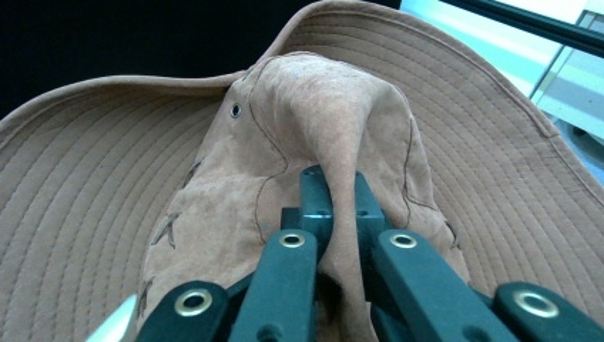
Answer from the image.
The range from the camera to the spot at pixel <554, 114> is 122 cm.
